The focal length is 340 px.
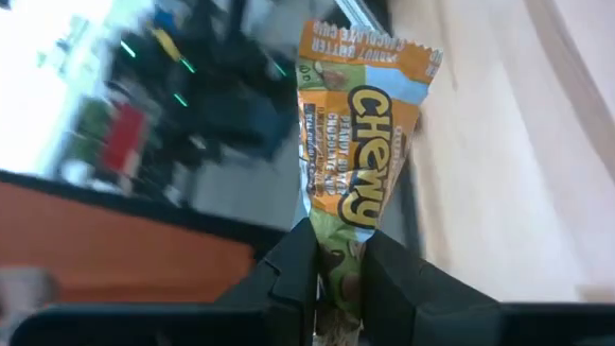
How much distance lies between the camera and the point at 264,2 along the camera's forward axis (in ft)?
1.887

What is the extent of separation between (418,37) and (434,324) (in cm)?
36.7

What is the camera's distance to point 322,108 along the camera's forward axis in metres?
0.089

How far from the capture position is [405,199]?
31.4 cm

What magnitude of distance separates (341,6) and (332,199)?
0.383 m

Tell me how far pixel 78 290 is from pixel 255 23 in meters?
1.319

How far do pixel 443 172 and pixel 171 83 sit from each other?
1.349 feet

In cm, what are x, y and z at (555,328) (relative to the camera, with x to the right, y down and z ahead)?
(2.6, 1.6, 3.6)

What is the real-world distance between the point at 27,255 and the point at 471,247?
1.612 metres

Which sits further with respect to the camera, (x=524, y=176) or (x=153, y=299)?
(x=153, y=299)

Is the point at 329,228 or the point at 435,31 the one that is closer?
the point at 329,228

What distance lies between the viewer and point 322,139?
0.288 feet

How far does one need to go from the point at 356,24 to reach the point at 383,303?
0.392 m

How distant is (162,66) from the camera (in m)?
0.507

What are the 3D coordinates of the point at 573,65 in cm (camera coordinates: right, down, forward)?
(17.2, -7.0, 22.5)

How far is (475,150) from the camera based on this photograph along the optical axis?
26.8 cm

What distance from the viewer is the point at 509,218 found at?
23.1 cm

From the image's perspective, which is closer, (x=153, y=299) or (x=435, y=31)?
(x=435, y=31)

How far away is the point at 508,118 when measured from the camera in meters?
0.253

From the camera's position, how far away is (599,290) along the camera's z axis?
0.182 meters

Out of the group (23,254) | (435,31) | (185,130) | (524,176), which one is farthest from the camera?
(23,254)

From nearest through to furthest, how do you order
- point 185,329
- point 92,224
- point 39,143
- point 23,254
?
point 185,329
point 23,254
point 92,224
point 39,143

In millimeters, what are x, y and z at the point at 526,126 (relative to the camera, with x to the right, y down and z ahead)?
(151, -32, 239)
